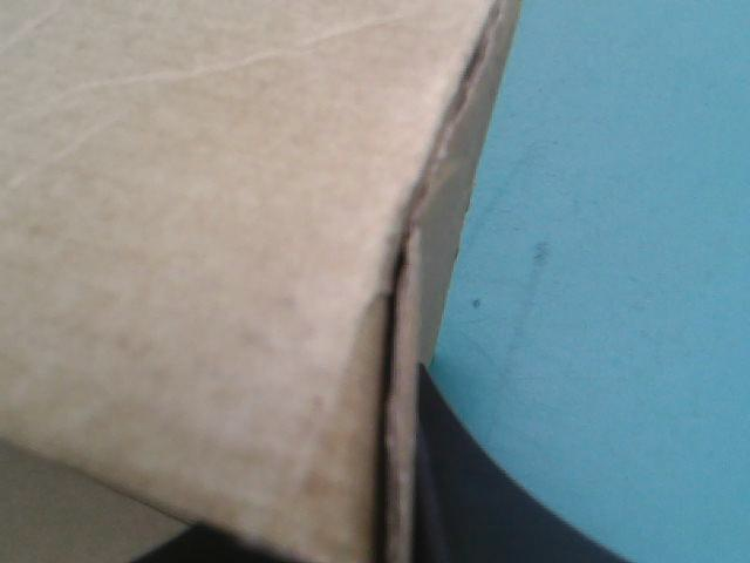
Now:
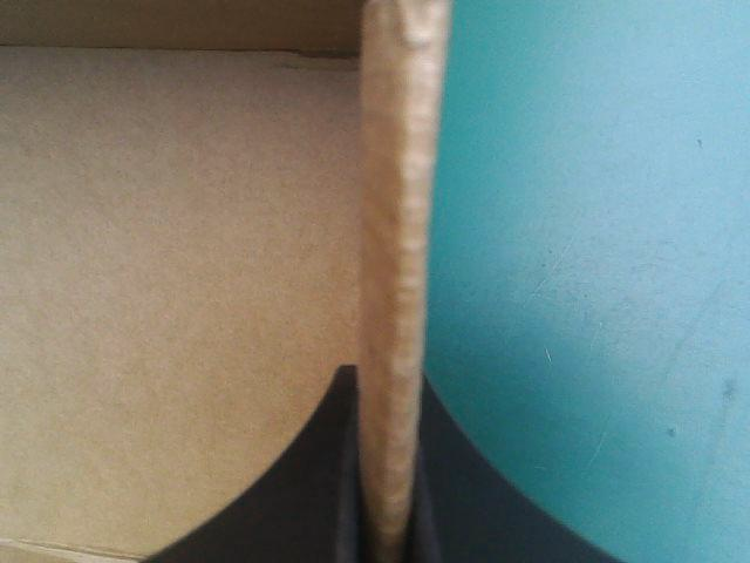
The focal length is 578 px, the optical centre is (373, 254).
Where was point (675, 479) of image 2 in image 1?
[479, 357]
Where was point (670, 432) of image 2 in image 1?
[475, 302]
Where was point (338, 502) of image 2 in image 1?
on the gripper
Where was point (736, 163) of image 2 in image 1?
[551, 28]
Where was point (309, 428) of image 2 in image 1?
on the gripper
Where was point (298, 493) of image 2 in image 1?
on the gripper
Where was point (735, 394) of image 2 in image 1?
[547, 258]
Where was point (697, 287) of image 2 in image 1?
[510, 149]
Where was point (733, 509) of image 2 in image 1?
[545, 388]
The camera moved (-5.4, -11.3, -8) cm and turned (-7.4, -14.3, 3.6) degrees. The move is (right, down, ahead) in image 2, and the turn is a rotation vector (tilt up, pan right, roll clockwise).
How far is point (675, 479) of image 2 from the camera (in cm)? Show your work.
Match in image 1: (479, 357)
Lens distortion: small
With the camera's turn undone = (479, 357) rotated by (7.4, 14.3, -3.6) degrees = (641, 274)
Disparity in y = 274 - 479 = -205 px
Pixels from centre = 274 - 254 = 20 px
Depth = (focal length × move down - pixels from centre × move ahead) / disparity = (578 × (-11.3) - 20 × (-8)) / (-205) = (-6531.4 - (-160)) / (-205) = -6371.4 / (-205) = 31.1 cm
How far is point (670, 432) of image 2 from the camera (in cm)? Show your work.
Match in image 1: (475, 302)
Lens distortion: small
With the camera's turn undone = (475, 302) rotated by (7.4, 14.3, -3.6) degrees = (635, 216)
Disparity in y = 216 - 432 = -216 px
Pixels from centre = 216 - 254 = -38 px
Depth = (focal length × move down - pixels from centre × move ahead) / disparity = (578 × (-11.3) - (-38) × (-8)) / (-216) = (-6531.4 - 304) / (-216) = -6835.4 / (-216) = 31.6 cm
